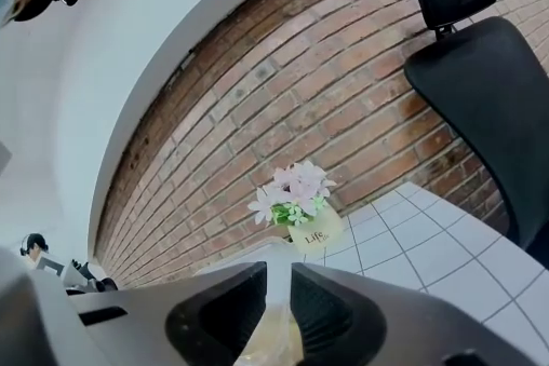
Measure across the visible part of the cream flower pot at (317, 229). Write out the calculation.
Actual size ≈ 11.6 cm
Opposite edges: (294, 243), (340, 218)
Size in the image = √((340 - 294)² + (243 - 218)²) = 52 px
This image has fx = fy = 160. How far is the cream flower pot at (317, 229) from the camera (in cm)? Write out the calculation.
Distance = focal length × actual size / size in the image = 160 × 11.6 / 52 = 35.7 cm
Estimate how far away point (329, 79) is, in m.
0.36
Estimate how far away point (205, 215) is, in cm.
57.9
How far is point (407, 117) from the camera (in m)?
0.33
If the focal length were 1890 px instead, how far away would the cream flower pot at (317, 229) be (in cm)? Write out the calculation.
Distance = focal length × actual size / size in the image = 1890 × 11.6 / 52 = 421.6 cm
